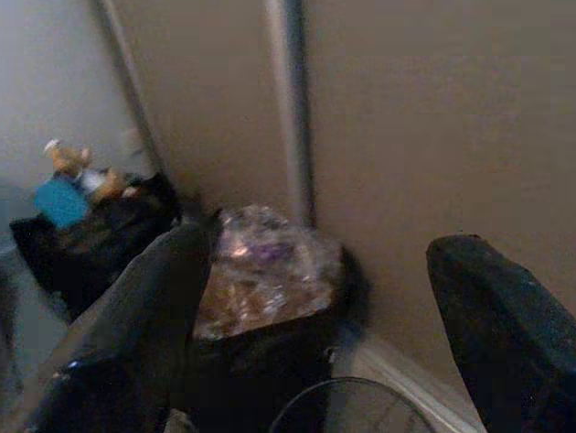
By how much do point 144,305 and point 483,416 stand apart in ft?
0.238

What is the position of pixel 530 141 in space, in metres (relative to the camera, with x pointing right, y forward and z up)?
(0.253, 0.384, 0.078)

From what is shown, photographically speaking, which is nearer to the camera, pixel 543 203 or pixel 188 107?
pixel 543 203

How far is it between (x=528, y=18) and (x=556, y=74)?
2.25 inches

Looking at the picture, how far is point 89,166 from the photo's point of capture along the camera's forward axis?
3.000ft

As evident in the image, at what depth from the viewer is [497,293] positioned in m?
0.070

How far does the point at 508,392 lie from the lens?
6.8 centimetres

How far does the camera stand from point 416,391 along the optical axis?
0.758 metres

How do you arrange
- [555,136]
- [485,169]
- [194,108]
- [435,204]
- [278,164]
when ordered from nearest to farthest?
[555,136] < [485,169] < [435,204] < [278,164] < [194,108]

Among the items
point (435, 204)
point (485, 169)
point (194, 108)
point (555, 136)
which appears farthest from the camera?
point (194, 108)

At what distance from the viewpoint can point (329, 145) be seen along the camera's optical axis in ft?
2.037

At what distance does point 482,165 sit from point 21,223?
96.4 centimetres

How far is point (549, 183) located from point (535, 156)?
0.034 m

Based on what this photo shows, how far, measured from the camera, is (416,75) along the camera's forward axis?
44.1cm

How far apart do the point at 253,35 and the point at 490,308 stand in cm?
59.9

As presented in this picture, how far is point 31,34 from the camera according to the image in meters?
0.878

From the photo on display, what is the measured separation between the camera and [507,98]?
0.381 m

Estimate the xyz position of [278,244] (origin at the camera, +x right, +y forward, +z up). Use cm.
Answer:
(-1.6, 63.1, -4.8)

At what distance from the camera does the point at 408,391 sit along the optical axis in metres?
0.762

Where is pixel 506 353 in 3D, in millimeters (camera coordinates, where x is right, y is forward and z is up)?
(40, 67, -25)

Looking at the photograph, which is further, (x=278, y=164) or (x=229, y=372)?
(x=278, y=164)

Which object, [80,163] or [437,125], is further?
[80,163]

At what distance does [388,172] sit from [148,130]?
0.773 m
